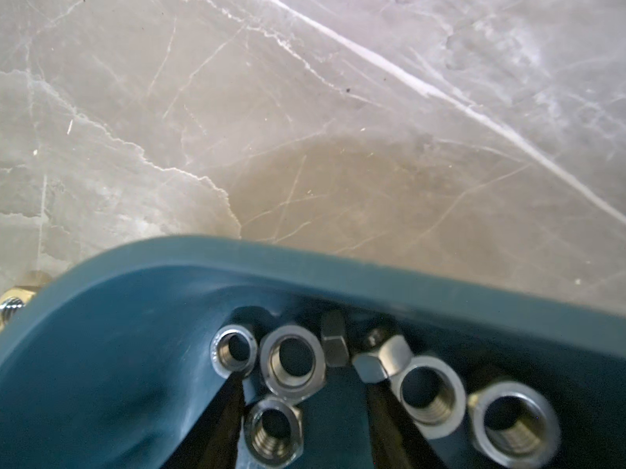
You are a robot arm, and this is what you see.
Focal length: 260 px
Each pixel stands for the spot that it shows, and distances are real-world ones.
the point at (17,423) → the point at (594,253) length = 18 cm.
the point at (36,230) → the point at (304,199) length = 14 cm.
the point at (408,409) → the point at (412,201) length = 7 cm.
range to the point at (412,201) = 11 cm.
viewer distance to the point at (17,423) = 6 cm.
